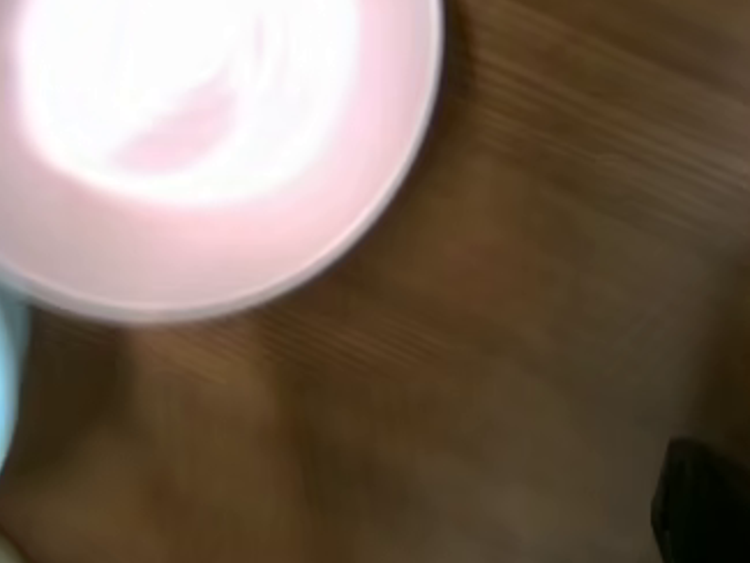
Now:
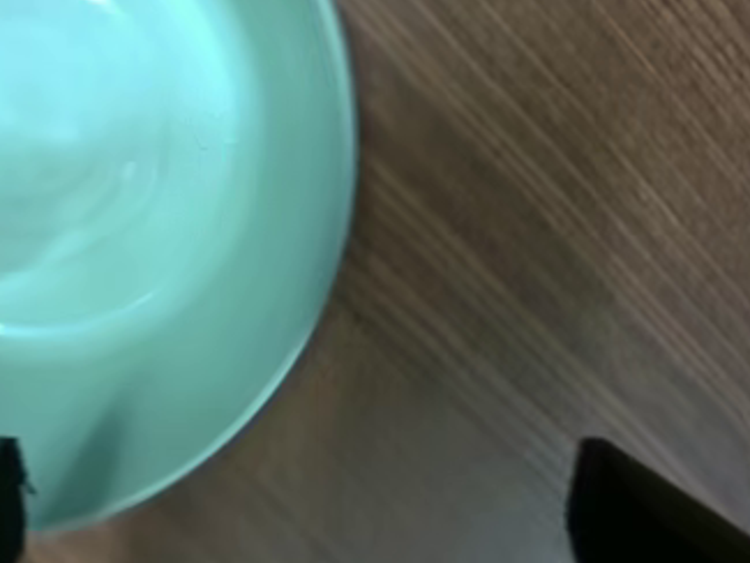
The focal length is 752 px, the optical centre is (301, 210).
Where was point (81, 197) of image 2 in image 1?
out of view
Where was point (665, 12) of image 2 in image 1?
out of view
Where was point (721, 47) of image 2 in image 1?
out of view
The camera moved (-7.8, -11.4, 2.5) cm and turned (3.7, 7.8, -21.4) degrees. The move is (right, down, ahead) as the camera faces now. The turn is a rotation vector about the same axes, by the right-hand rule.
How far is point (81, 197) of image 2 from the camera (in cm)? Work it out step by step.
Match in image 1: out of view, so can't triangulate
Depth ≈ 15.3 cm
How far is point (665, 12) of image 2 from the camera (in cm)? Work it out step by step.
Match in image 1: out of view, so can't triangulate
Depth ≈ 15.1 cm
